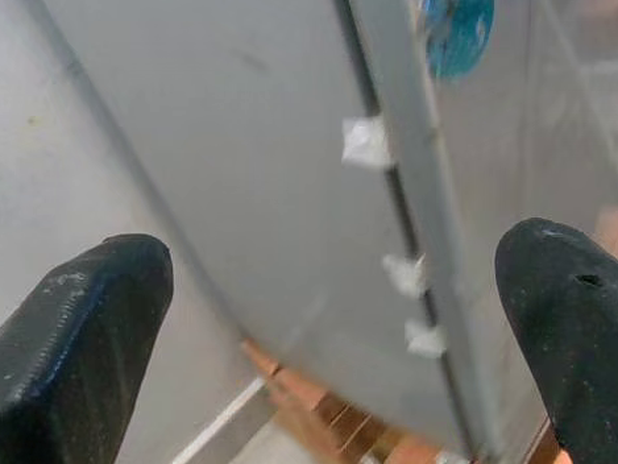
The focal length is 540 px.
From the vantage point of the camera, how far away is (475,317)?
1.456ft

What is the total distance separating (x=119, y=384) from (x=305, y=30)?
0.293 metres

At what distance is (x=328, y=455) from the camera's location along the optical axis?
0.890 m

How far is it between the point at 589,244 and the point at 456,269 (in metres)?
0.331

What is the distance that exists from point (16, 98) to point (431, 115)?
1.741 feet

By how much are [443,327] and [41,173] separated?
1.729ft

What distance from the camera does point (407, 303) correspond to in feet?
1.534

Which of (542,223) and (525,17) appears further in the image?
(525,17)

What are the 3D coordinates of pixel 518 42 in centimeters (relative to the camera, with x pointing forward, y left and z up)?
(39.3, -15.4, 13.9)

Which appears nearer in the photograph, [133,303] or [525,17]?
[133,303]

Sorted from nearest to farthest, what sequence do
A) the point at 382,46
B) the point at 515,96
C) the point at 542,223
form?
1. the point at 542,223
2. the point at 382,46
3. the point at 515,96

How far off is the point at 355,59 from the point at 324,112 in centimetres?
5.4

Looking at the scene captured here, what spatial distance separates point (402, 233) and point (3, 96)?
20.15 inches

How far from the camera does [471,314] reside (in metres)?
0.438

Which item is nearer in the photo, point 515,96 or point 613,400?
point 613,400

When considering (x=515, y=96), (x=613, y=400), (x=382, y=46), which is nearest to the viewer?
(x=613, y=400)

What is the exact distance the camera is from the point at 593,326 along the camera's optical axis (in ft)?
0.238

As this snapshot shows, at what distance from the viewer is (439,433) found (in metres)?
0.625

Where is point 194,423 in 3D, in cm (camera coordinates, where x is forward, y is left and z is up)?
(93.3, 20.2, -33.7)

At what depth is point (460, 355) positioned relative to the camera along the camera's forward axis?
47.6 centimetres

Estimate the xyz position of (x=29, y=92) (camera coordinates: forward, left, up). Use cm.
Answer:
(64.4, 34.1, 16.9)

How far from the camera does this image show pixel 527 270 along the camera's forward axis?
0.092 meters

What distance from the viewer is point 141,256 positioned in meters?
0.087
